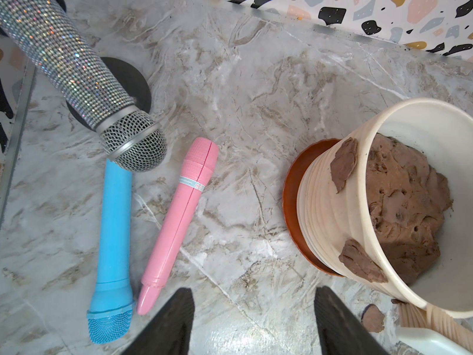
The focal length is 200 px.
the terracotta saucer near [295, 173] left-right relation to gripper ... Right
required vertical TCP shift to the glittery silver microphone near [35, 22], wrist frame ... Up by 11.9 cm
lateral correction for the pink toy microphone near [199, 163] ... Left
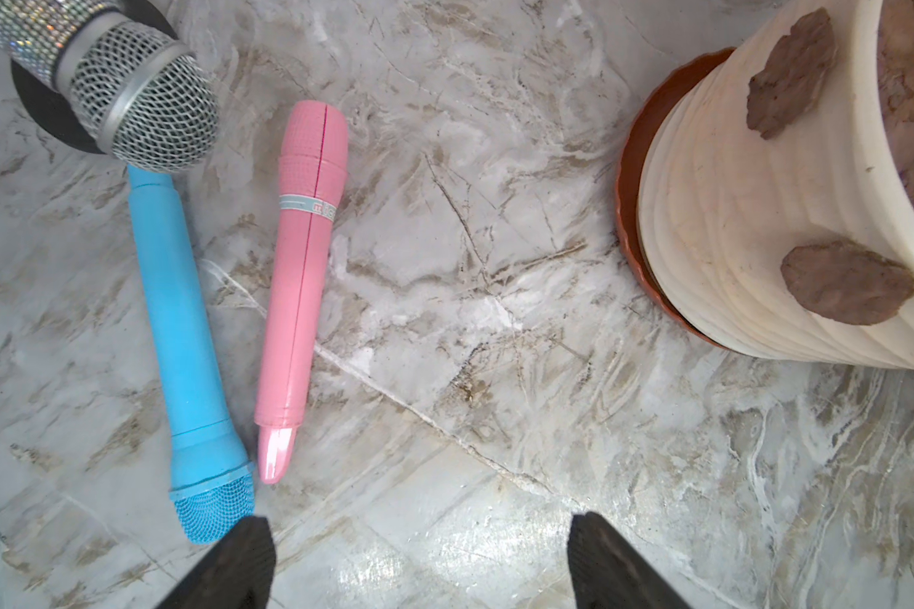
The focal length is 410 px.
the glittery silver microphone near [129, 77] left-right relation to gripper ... Left
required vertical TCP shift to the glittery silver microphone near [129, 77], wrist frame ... Up by 8.8 cm
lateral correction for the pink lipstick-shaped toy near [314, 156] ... Left
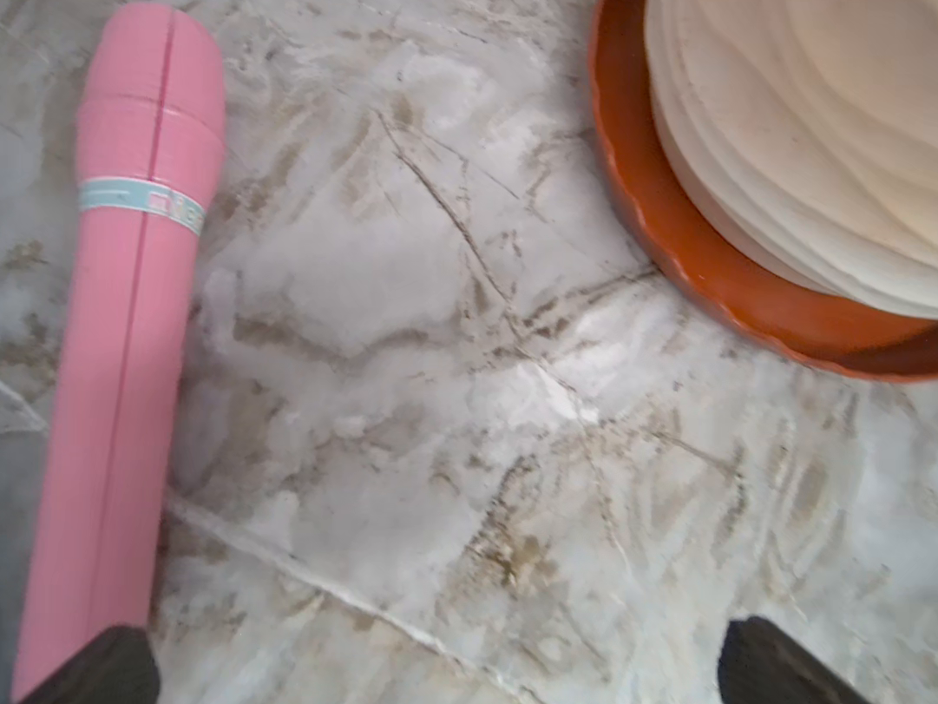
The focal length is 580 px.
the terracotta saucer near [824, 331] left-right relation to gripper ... Right
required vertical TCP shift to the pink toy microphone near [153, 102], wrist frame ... Up by 6.3 cm
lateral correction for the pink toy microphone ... Left
